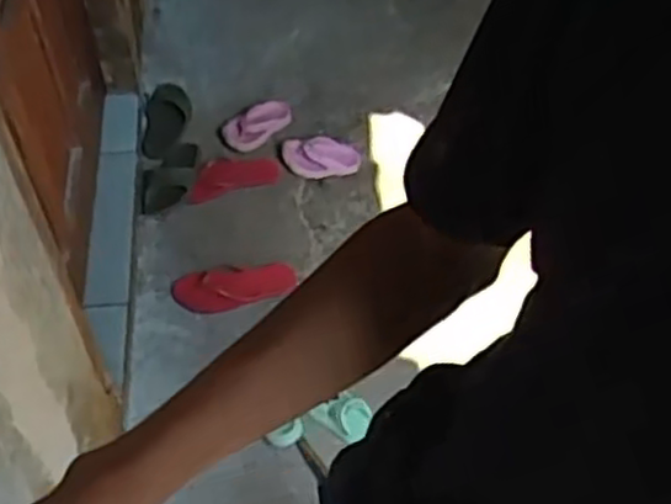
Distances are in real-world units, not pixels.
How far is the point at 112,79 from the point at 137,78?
0.087 m

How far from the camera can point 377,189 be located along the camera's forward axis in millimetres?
2108

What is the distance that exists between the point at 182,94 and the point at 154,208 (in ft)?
1.399

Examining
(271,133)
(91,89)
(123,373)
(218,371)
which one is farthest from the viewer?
(271,133)

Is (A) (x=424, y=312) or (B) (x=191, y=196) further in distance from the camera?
(B) (x=191, y=196)

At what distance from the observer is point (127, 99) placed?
210.1 cm

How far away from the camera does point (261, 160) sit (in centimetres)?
202.8

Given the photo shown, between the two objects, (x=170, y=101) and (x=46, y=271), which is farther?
(x=170, y=101)

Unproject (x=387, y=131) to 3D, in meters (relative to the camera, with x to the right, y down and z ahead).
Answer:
(0.130, -0.303, 2.179)

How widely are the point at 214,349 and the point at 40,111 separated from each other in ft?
1.792

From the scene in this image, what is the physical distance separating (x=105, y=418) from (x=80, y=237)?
39.1 cm

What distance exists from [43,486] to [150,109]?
1269 mm

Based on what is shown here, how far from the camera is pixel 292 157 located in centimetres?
201.7

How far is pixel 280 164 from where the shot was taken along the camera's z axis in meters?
2.037

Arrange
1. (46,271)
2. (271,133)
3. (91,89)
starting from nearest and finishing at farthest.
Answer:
1. (46,271)
2. (91,89)
3. (271,133)

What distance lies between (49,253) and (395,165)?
3.743 ft

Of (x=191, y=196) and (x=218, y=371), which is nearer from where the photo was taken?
(x=218, y=371)

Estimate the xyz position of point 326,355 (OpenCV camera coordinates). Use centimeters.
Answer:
(-0.5, 5.6, 47.0)

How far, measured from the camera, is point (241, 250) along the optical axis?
6.301ft

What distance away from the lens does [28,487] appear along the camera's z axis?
0.982 meters

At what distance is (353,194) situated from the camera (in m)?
2.065

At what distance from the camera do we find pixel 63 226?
1597mm

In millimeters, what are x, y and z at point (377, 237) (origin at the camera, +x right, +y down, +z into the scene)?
(24, -9, 506)
